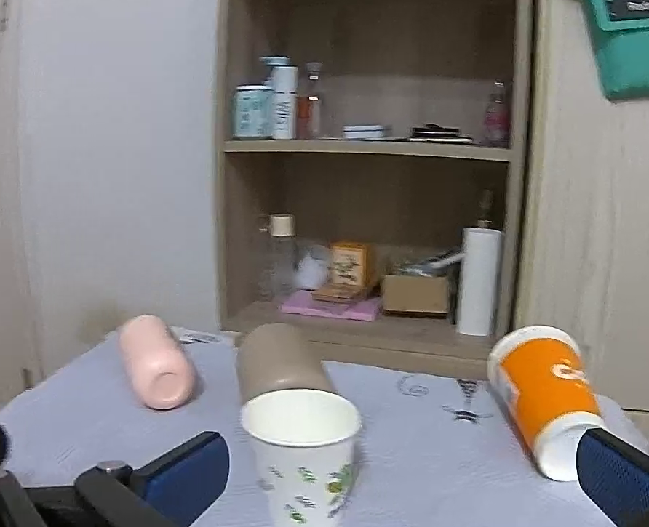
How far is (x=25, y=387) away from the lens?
4.957 feet

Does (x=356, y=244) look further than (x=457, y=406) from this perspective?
Yes

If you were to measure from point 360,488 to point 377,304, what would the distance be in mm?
636

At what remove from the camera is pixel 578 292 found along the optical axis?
0.70 meters

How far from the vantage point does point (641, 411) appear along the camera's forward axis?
2.303 ft

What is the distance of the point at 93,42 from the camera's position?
1310 mm

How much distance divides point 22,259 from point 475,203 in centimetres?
130.5

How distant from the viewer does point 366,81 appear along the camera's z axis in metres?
1.06

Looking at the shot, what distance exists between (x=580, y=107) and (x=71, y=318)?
1.47 meters

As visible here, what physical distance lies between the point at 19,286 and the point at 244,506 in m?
1.43

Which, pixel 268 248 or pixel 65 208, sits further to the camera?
pixel 65 208

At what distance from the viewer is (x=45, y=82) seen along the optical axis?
1.37 meters

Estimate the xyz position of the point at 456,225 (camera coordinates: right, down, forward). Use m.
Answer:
(0.263, -0.078, 1.066)

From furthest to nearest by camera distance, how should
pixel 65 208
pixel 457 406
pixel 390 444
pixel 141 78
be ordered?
pixel 65 208 > pixel 141 78 > pixel 457 406 > pixel 390 444

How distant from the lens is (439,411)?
48.2cm

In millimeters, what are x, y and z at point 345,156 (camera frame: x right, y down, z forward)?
(40, -220, 1104)

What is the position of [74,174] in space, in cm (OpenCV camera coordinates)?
(-71.2, -26.0, 141.3)

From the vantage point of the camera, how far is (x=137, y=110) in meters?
1.32

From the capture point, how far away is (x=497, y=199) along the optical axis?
0.98m

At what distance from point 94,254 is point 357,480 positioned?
1.28 meters

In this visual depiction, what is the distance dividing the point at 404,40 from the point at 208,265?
713 mm

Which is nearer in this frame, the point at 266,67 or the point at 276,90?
the point at 276,90

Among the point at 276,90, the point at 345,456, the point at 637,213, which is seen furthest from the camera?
the point at 276,90
